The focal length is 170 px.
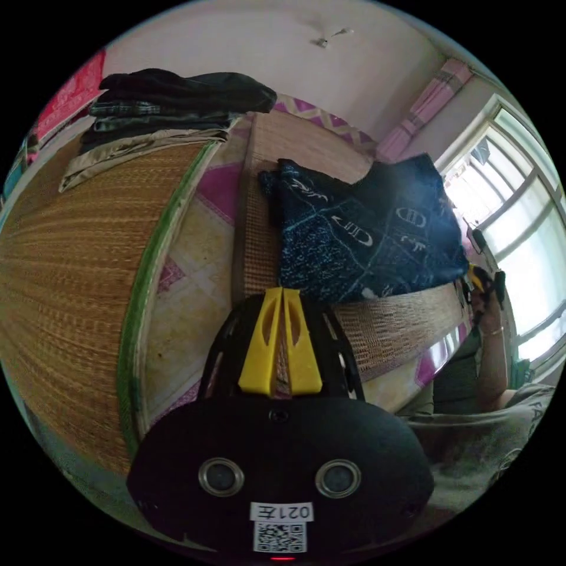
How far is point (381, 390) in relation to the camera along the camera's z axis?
24.4cm

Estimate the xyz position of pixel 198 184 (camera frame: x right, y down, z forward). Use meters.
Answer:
(-0.191, -0.222, 0.290)

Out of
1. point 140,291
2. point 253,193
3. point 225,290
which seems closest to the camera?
point 140,291

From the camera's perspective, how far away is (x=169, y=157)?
258 mm

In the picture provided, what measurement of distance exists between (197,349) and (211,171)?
393 millimetres

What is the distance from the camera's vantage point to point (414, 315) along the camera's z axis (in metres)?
0.37

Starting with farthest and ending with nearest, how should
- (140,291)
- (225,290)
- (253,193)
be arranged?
(253,193)
(225,290)
(140,291)

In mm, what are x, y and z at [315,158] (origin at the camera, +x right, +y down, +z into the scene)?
(123, -562, 590)

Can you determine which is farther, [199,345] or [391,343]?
[391,343]

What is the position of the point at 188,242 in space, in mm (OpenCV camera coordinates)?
(-156, -73, 234)

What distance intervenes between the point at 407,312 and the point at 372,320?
0.497 feet

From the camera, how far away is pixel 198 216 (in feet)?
0.86

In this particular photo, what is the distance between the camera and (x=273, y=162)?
415 millimetres

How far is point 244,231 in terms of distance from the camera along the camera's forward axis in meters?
0.26

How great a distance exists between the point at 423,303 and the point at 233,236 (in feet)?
1.83

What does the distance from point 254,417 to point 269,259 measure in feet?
0.74

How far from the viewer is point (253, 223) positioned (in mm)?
275

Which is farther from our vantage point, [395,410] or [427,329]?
[427,329]

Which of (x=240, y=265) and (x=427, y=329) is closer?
(x=240, y=265)

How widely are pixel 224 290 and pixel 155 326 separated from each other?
106 mm

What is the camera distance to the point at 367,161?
117.2 centimetres

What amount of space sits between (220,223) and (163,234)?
10.5 centimetres

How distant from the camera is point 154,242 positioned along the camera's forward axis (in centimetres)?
18.1
